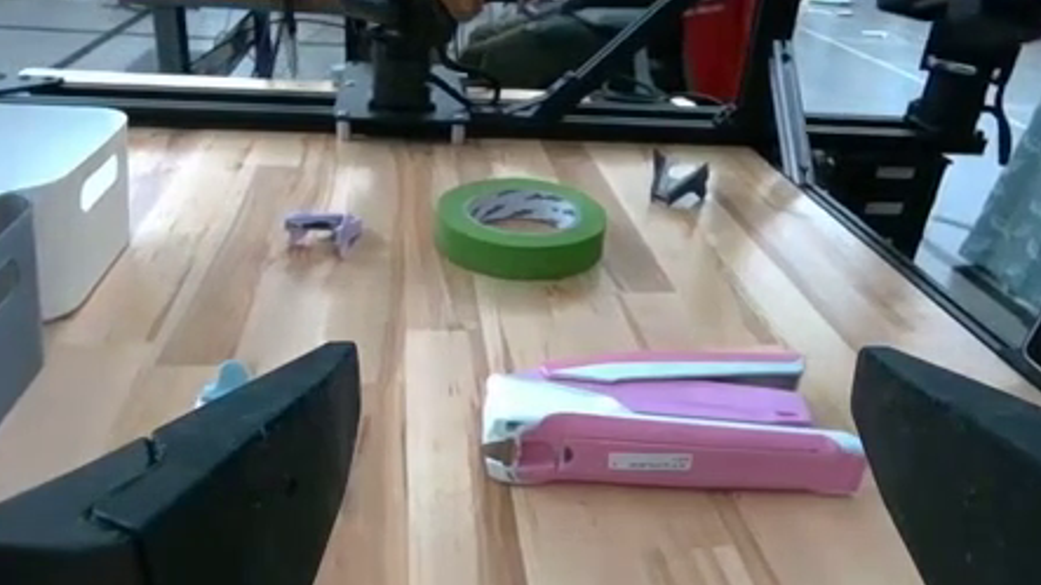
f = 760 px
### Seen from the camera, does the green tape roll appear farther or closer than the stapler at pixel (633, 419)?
farther

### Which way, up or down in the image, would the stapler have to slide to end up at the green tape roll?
up

